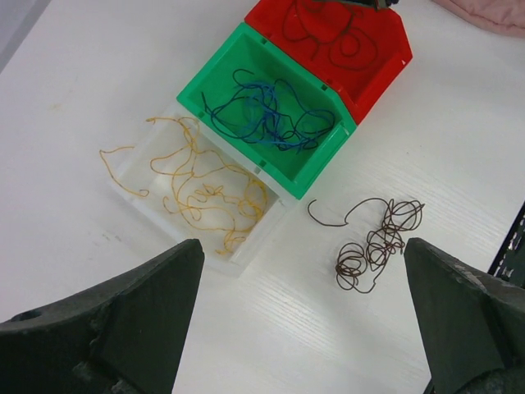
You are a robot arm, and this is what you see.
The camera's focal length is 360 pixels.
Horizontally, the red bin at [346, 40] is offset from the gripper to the right.
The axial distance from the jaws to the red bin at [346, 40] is 396 mm.
